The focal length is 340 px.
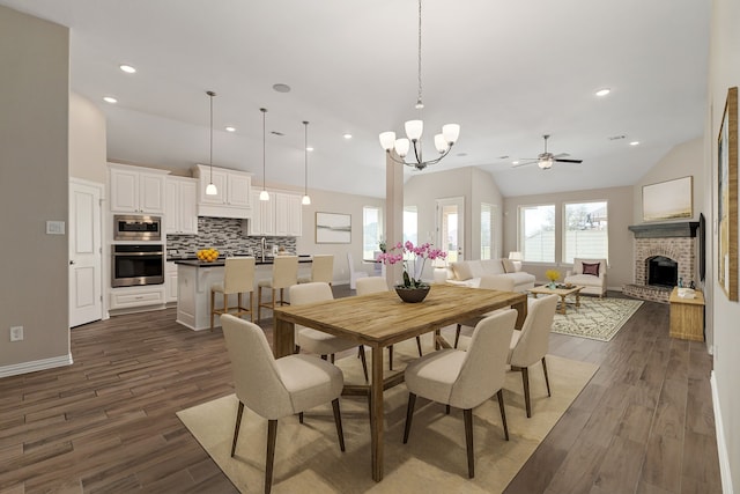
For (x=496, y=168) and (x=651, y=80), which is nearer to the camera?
(x=651, y=80)

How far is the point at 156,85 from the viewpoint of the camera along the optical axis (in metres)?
4.09

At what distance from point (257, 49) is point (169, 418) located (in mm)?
3189

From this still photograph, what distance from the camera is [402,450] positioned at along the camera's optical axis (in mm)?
1957

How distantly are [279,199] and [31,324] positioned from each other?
201 inches

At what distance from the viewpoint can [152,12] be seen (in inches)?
108

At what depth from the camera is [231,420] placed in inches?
89.3

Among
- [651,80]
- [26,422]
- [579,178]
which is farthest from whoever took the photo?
[579,178]

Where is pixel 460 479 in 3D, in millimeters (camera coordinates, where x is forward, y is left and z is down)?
(1718, -459, 1175)

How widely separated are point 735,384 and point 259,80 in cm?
446

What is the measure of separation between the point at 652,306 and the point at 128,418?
25.9 ft

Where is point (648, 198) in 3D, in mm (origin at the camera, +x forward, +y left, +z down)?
(7402, -6056, -1058)

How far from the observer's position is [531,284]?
7629mm

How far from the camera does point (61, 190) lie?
124 inches

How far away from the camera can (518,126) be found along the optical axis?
534 centimetres

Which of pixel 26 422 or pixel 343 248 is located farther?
pixel 343 248

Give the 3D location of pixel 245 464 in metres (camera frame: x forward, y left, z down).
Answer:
(1.83, 0.67, 1.17)

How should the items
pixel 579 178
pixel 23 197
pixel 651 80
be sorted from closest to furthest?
pixel 23 197
pixel 651 80
pixel 579 178

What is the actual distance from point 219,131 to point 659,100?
257 inches

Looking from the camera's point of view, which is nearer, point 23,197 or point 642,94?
point 23,197

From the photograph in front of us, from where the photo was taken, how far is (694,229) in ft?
21.1

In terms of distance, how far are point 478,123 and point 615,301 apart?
4.58 meters

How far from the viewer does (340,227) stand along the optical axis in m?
9.28
